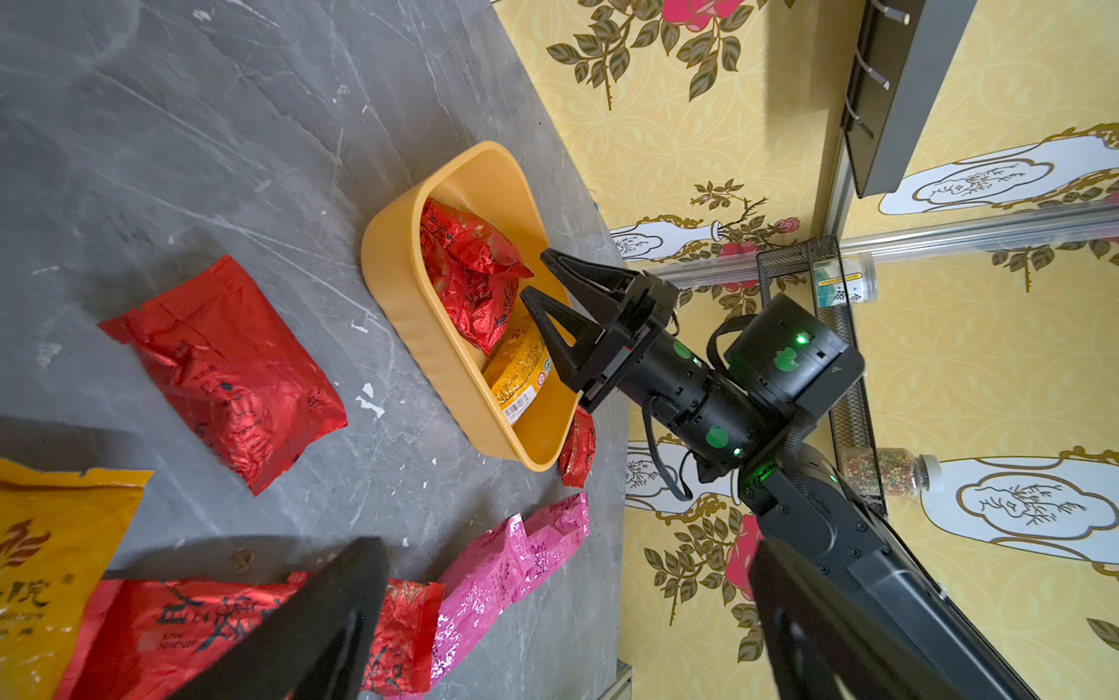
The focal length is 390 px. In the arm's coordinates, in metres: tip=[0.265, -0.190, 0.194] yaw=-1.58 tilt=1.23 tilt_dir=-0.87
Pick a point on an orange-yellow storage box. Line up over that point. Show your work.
Orange-yellow storage box: pixel (393, 273)
Where the gripper would land: (178, 498)
Offset right in the image ≈ 0.069 m
Offset up in the image ≈ 0.115 m
Image right, in the arm's axes = (cos(yaw), sin(yaw)) = (cos(-1.58), sin(-1.58)) = (-0.009, -1.000)
Image up, in the arm's axes = (-sin(yaw), cos(yaw)) = (1.000, -0.009)
Move = offset right × image right + offset up × image up = 0.069 × (-0.009, -1.000) + 0.115 × (1.000, -0.009) = (0.114, -0.070) m
New position = tip + move = (0.265, -0.190) + (0.114, -0.070) = (0.379, -0.260) m
Length of the move = √(0.114² + (-0.070)²) = 0.134 m
Already lined up (within 0.02 m)? 0.134 ≥ 0.02, so no
